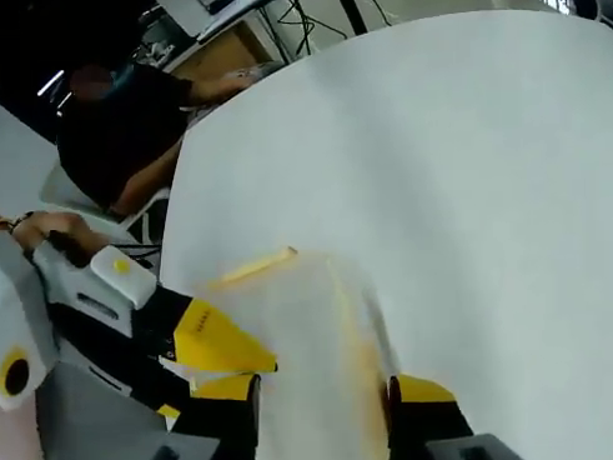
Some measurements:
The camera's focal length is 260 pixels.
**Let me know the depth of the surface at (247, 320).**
Approx. 0.218 metres.

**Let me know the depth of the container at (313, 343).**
Approx. 0.184 metres.

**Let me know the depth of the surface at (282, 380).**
Approx. 0.180 metres.

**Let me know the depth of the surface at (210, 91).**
Approx. 0.760 metres.

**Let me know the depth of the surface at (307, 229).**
Approx. 0.231 metres.

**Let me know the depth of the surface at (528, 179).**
Approx. 0.158 metres.

